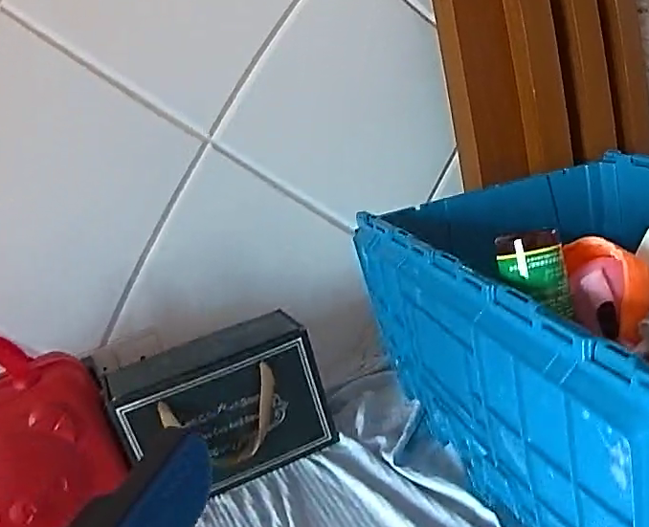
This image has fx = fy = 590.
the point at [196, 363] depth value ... 28.9 inches
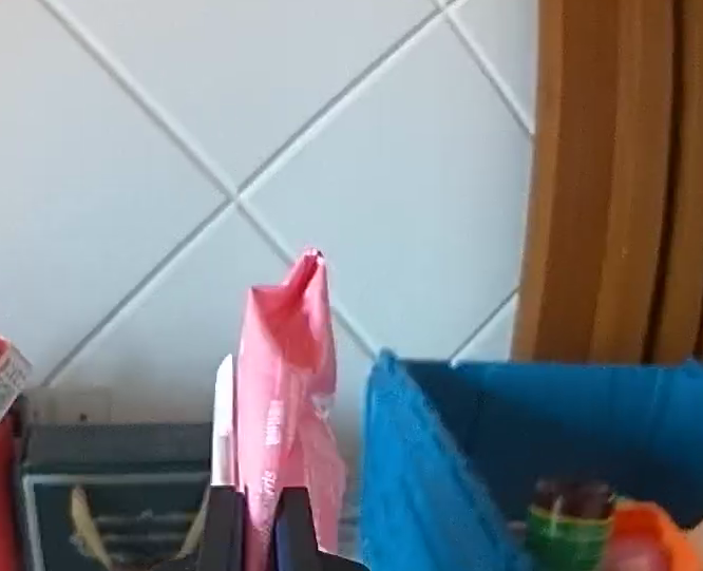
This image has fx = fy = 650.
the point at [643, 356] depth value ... 42.0 inches
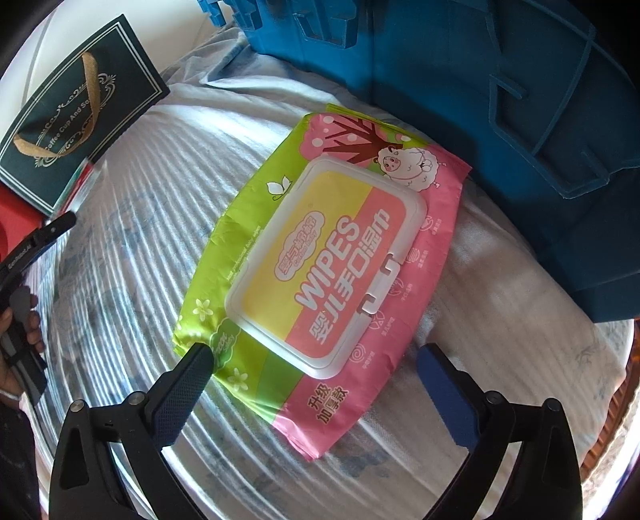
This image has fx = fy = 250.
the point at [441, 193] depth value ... 4.4 inches
